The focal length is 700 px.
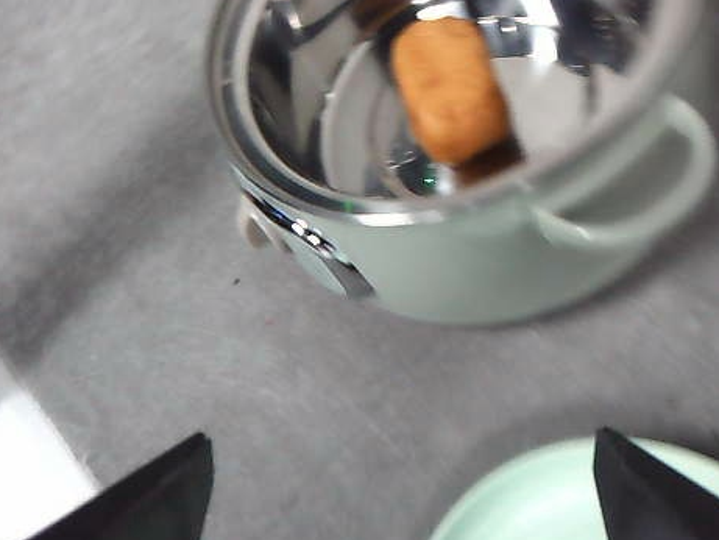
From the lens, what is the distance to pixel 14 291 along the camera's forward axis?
550mm

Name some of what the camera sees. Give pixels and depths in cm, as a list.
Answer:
- orange-brown potato (449, 85): 34.5 cm
- steamer (482, 225): 27.4 cm

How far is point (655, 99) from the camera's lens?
26.1 centimetres

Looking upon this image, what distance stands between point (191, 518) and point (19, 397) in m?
0.450

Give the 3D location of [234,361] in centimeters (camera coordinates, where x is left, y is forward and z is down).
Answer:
(7.8, 44.6, 5.7)

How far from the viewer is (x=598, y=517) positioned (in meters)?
0.319

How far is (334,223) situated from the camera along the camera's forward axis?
295mm

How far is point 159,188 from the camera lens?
53.8 centimetres

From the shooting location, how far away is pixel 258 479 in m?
0.406

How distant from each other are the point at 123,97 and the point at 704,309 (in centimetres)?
47.2

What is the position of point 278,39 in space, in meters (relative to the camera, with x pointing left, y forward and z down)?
(0.042, 0.377, -0.121)

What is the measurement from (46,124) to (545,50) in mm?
432

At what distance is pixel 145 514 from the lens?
98mm

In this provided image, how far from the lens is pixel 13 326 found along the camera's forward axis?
535 millimetres

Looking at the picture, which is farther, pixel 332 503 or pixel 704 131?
pixel 332 503

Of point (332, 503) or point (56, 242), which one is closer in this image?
point (332, 503)

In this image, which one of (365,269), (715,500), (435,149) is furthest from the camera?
(435,149)

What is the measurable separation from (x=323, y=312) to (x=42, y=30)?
445 millimetres
